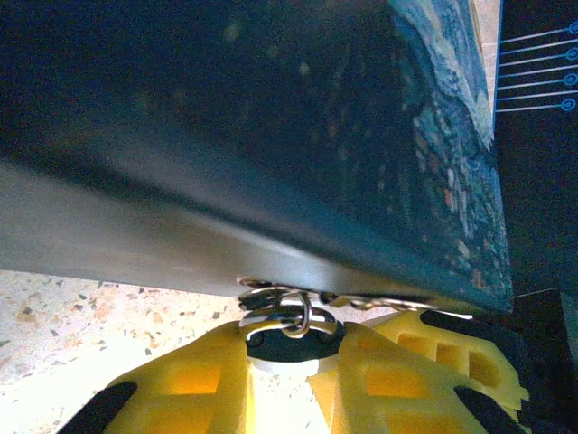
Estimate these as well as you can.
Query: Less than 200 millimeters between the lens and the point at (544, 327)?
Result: yes
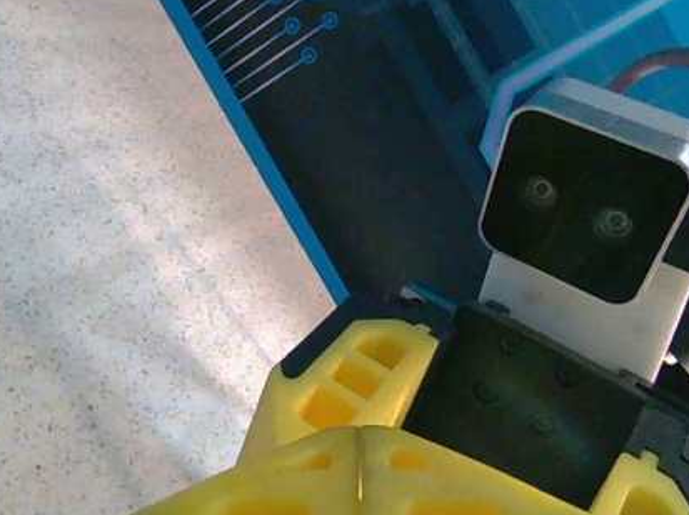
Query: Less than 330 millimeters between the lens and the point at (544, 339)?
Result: yes
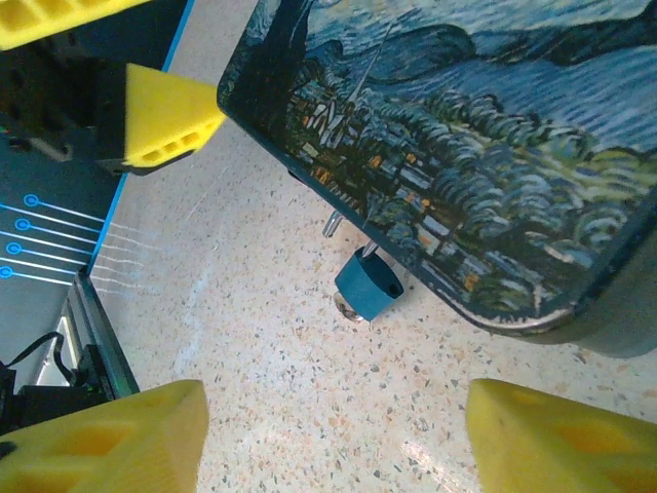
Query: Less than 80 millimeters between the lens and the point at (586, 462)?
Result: yes
